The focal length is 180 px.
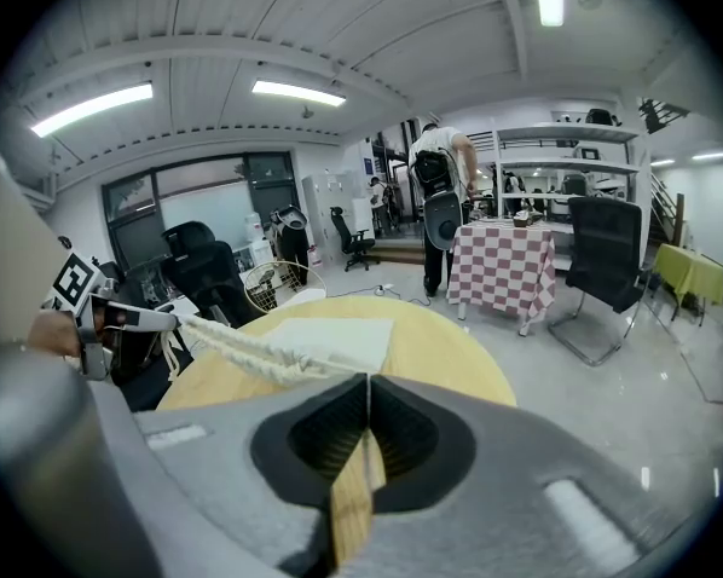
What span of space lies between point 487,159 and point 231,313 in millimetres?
8360

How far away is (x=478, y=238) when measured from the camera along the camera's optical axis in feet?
3.613

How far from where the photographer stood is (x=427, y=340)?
30.6 cm

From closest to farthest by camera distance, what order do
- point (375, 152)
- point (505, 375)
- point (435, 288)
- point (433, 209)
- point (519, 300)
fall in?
point (505, 375) → point (519, 300) → point (433, 209) → point (435, 288) → point (375, 152)

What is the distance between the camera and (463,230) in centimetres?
115.0

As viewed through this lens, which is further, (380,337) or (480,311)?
(480,311)

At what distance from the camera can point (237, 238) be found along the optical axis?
3.089 m

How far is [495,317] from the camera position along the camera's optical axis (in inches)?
54.61

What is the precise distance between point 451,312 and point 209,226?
398.8 cm

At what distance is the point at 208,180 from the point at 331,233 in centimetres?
261.5

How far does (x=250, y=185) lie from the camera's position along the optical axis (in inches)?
119.15

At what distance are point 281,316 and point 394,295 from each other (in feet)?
5.703

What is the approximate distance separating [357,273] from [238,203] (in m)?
2.681

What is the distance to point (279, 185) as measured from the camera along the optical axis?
341.8 cm

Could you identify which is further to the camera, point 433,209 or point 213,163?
point 213,163

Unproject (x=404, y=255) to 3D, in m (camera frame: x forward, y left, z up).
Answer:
(3.208, -0.771, 0.598)

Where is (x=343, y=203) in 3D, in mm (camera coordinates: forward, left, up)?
(3773, 389, 1862)

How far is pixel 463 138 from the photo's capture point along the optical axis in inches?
40.63

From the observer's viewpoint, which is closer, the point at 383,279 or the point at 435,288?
the point at 435,288

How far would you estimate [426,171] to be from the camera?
1.292 metres

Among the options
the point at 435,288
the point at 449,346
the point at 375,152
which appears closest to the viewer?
the point at 449,346

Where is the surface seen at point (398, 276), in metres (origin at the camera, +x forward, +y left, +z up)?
(2.636, -0.539, 0.185)

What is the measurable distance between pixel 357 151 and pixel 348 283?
399.3 centimetres
